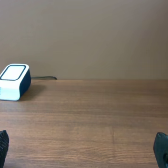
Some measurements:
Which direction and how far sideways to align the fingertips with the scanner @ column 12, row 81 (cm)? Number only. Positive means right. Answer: -22.1
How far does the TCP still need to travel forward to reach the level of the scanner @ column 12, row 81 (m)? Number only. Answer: 0.367
